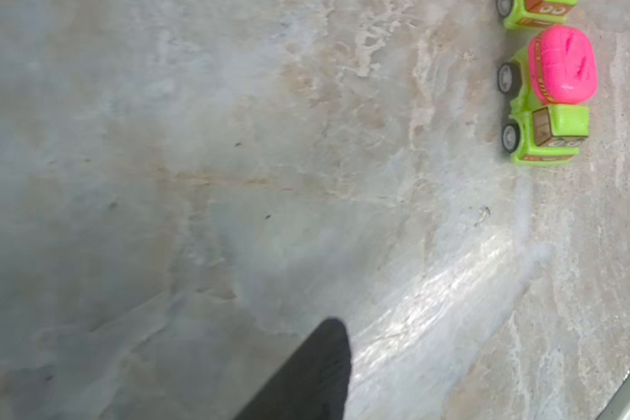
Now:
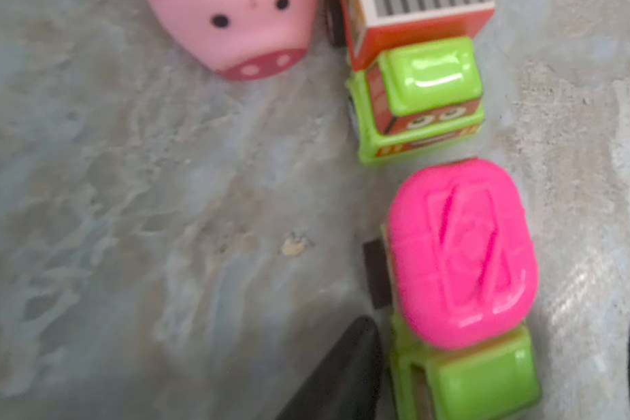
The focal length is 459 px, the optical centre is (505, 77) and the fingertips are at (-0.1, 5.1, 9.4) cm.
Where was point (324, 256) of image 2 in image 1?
[480, 66]
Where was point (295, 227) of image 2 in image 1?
[469, 48]
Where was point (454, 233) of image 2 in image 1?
[571, 51]
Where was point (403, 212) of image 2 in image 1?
[547, 38]
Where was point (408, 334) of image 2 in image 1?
[535, 96]
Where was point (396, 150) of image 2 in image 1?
[525, 23]
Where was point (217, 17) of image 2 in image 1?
out of view
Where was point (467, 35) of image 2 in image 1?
out of view
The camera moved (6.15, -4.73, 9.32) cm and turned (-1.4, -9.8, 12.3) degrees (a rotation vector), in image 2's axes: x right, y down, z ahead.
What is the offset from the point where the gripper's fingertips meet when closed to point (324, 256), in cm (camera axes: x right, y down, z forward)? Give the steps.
Match in image 1: (480, 66)
Lens distortion: small
With the camera's turn undone = (480, 66) rotated by (1.4, 9.8, -12.3) degrees = (555, 52)
Shift in x = 555 − 324 = 231 px
Pixels from centre = 555 − 505 = 50 px
Depth = (focal length × move right − pixels from centre × move ahead) ÷ shift = (459 × 6.15 − 50 × 9.32) ÷ 231 = (2822.85 − 466) ÷ 231 = 2356.85 ÷ 231 = 10.2 cm
Right of the camera ≈ -4.0 cm
Down from the camera ≈ 3.7 cm
Offset = (right, down, depth) − fingertips = (-4.0, 3.7, 10.2) − (-0.1, 5.1, 9.4) = (-3.9, -1.4, 0.8) cm
If I closed now, would that point be between the fingertips? maybe
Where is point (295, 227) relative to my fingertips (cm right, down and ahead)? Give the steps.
Match in image 1: (469, 48)
Lens distortion: small
With the camera's turn undone = (469, 48) rotated by (1.4, 9.8, -12.3) degrees = (541, 37)
Shift in x = 541 − 295 = 246 px
Pixels from centre = 541 − 505 = 36 px
Depth = (focal length × move right − pixels from centre × move ahead) ÷ shift = (459 × 6.15 − 36 × 9.32) ÷ 246 = (2822.85 − 335.52) ÷ 246 = 2487.33 ÷ 246 = 10.1 cm
Right of the camera ≈ -4.6 cm
Down from the camera ≈ 3.1 cm
Offset = (right, down, depth) − fingertips = (-4.6, 3.1, 10.1) − (-0.1, 5.1, 9.4) = (-4.5, -2.0, 0.7) cm
If I closed now, would that point be between the fingertips? no
